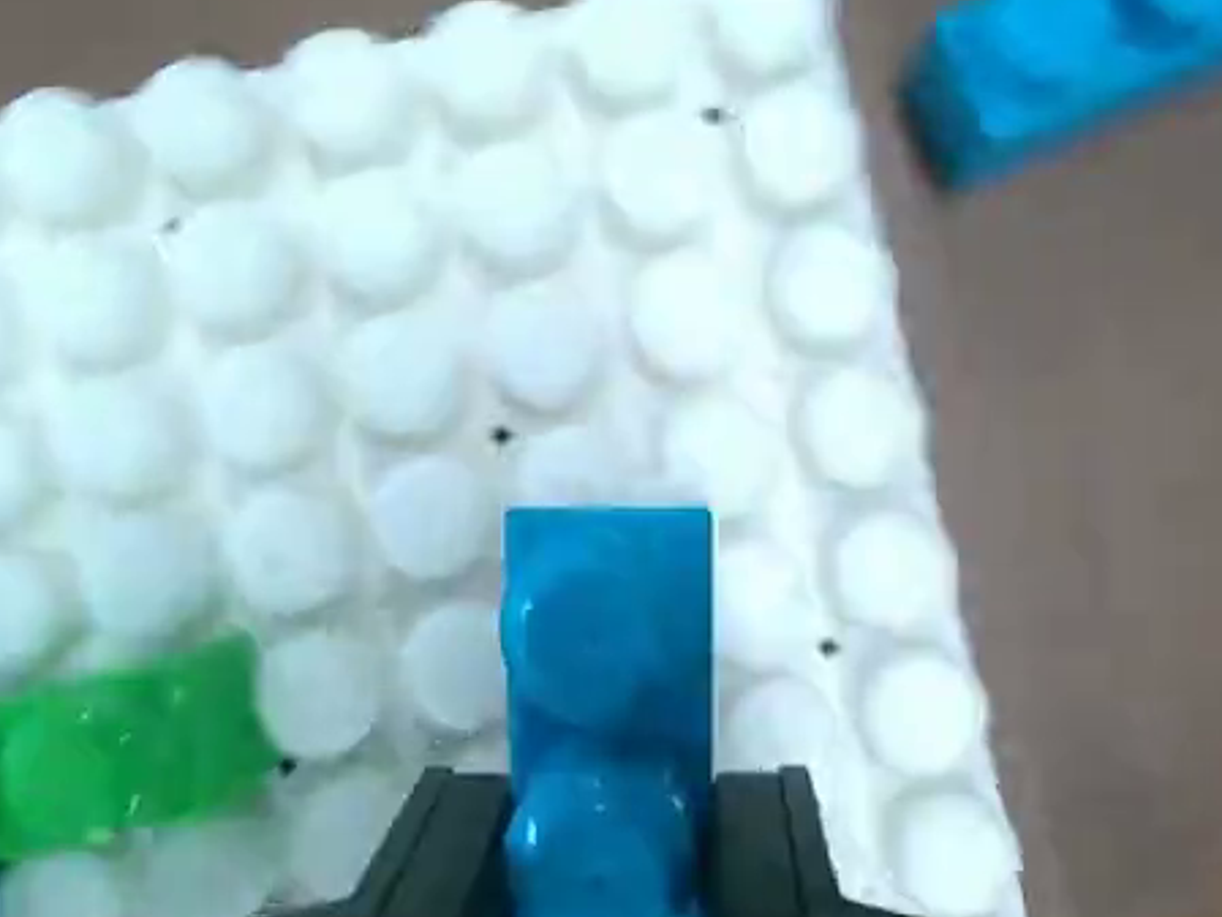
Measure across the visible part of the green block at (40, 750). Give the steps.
Real span ≈ 3.0 cm
Edge pixels: (25, 688), (64, 844)
Span in the image = sqrt((64 - 25)^2 + (844 - 688)^2) = 161 px
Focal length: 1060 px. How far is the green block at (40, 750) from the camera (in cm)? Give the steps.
Distance = focal length * real span / span in the image = 1060 * 3.0 / 161 = 19.8 cm
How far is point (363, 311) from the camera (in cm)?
23.1
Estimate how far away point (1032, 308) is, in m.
0.27
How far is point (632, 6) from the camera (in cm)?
22.7
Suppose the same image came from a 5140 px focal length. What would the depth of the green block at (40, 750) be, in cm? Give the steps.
Distance = focal length * real span / span in the image = 5140 * 3.0 / 161 = 95.8 cm
